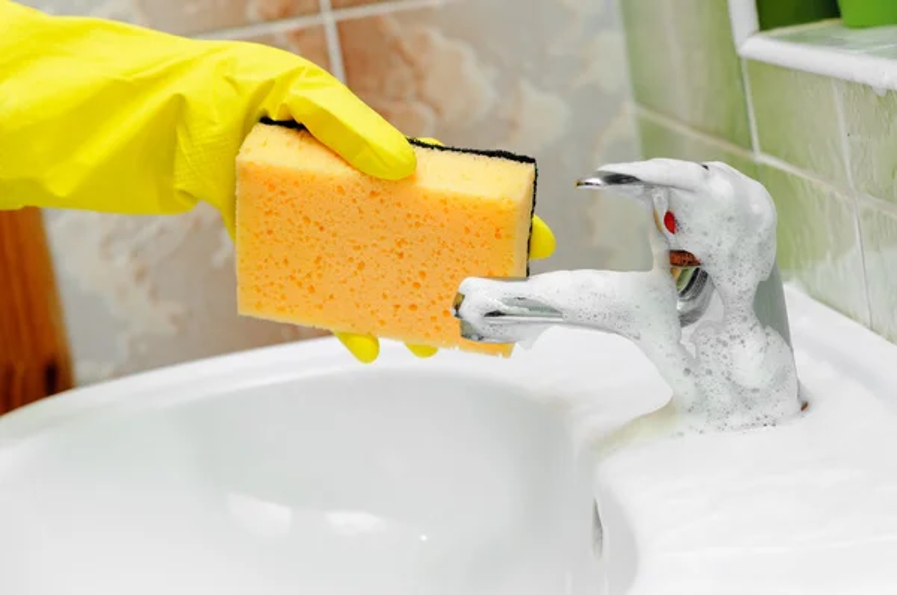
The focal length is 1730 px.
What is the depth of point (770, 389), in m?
0.70
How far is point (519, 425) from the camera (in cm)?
83.3
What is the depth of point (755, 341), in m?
0.70
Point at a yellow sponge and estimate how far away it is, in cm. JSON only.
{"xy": [374, 235], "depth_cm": 77.2}
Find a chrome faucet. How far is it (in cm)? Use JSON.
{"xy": [680, 278], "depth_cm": 70.5}
